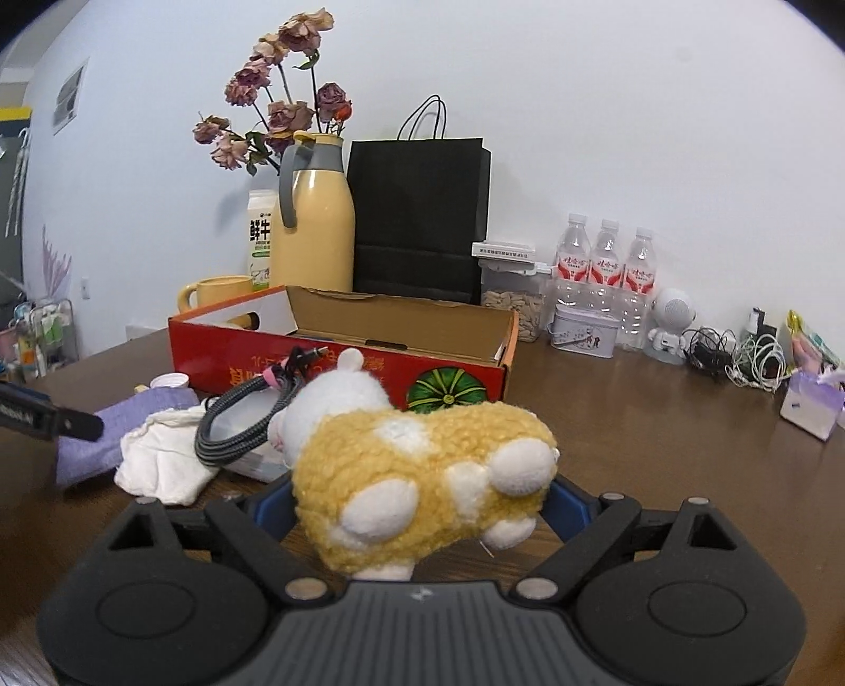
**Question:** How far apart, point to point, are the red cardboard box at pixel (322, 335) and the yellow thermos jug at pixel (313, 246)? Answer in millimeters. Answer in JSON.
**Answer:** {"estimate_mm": 139}

